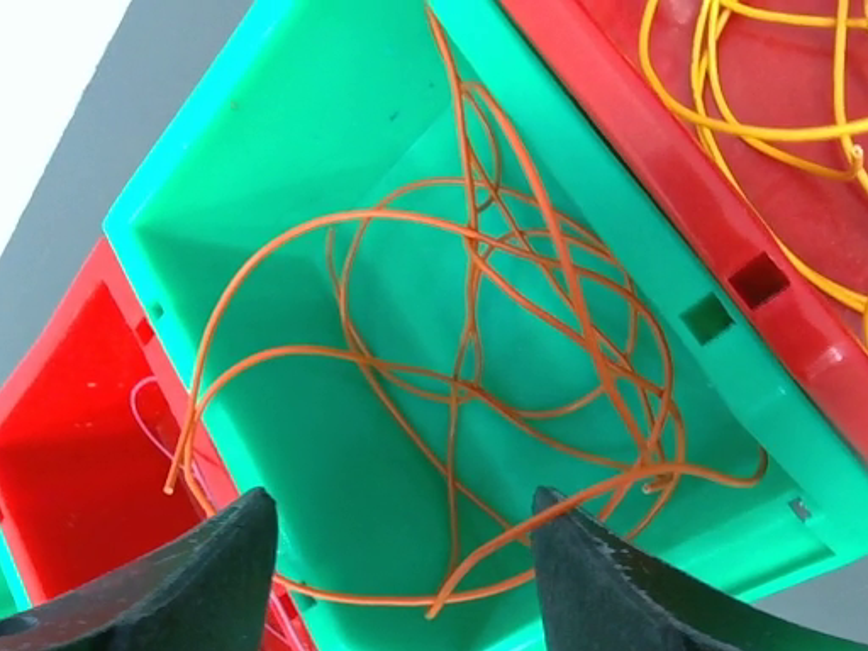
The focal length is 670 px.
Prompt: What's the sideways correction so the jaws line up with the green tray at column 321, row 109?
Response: For the green tray at column 321, row 109: 0.024 metres left.

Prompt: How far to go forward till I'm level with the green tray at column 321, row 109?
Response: 0.105 metres from the fingertips.

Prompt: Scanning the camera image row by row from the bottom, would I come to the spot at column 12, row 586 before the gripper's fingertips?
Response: Yes.

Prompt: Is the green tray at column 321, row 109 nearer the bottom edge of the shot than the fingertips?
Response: No.

